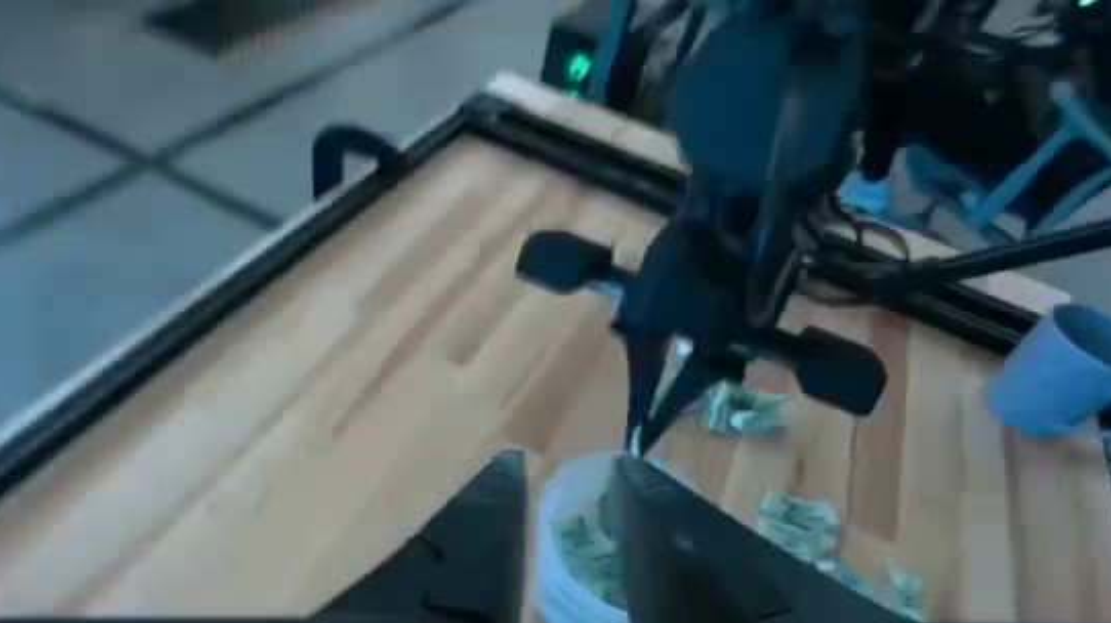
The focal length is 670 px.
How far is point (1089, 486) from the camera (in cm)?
57.7
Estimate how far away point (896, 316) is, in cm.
70.1
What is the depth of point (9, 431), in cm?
42.8
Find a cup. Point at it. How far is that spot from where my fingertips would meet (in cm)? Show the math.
Where the fingertips would meet: pixel (578, 492), depth ≈ 11.0 cm
Cup: pixel (1083, 361), depth ≈ 54.8 cm
Forward = object depth - fingertip depth = 54.8 - 11.0 = 43.8 cm
Right of the fingertips ≈ 46.3 cm
Down from the fingertips ≈ -3.1 cm
Straight-line distance = √(forward² + right² + down²) = √(43.8² + 46.3² + (-3.1)²) = 63.8 cm
